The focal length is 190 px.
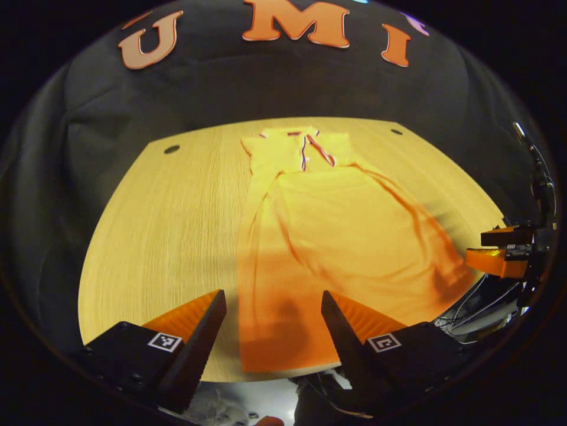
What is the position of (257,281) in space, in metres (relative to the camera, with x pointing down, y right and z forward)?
(0.094, -0.031, 0.211)

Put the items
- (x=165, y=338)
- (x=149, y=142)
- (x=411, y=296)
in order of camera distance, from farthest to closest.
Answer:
(x=149, y=142)
(x=411, y=296)
(x=165, y=338)

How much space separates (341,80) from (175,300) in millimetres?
852

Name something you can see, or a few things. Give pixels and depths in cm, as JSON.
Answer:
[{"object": "orange-yellow shirt", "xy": [333, 236], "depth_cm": 26.0}, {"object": "wooden table", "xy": [162, 236], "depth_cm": 26.2}]

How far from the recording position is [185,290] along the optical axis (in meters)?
0.200

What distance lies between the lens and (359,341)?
6.9 cm

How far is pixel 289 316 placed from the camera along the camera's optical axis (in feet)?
0.587

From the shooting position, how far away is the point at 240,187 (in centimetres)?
35.1

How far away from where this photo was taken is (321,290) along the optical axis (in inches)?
7.93

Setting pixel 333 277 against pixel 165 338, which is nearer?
pixel 165 338

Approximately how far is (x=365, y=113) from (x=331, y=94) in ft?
0.638

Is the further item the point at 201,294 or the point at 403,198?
the point at 403,198

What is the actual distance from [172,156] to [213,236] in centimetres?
38.8

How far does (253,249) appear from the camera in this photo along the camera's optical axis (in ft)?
0.809

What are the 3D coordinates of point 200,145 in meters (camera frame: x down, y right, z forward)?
(-0.243, -0.256, 0.517)

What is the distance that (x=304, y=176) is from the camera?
1.208 feet

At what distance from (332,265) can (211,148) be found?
1.560 ft

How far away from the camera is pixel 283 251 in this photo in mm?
244
